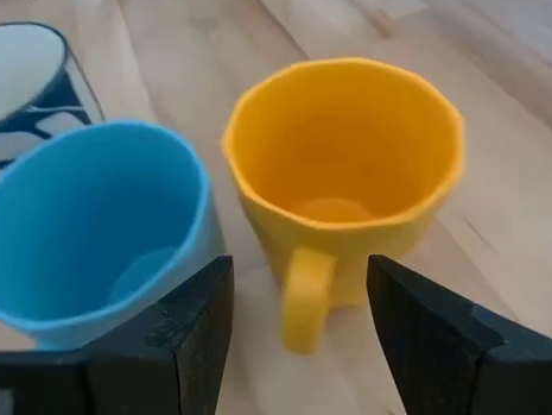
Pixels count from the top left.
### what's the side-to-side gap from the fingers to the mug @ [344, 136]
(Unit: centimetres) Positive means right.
2.8

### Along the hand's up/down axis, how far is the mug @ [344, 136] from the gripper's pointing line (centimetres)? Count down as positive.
-1.9

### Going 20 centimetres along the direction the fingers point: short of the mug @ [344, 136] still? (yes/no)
no

